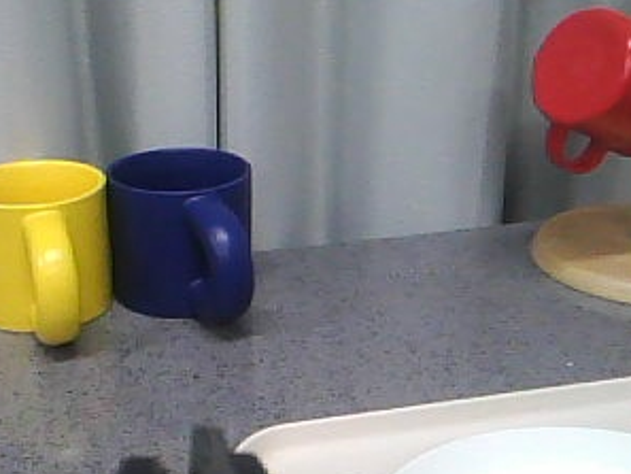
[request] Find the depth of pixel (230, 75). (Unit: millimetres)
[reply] 661
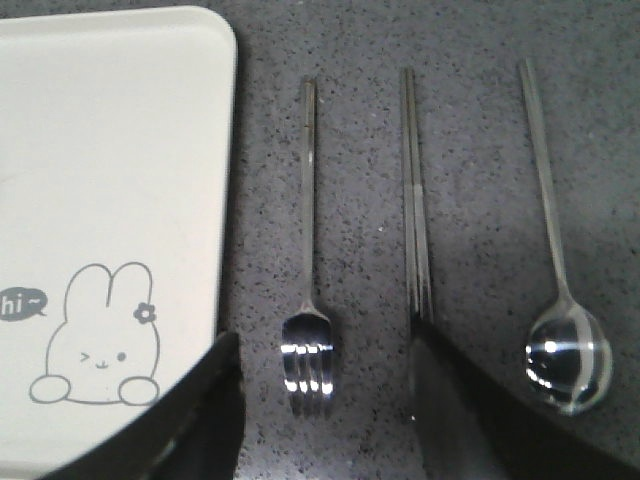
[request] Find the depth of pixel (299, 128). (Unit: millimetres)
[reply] 282
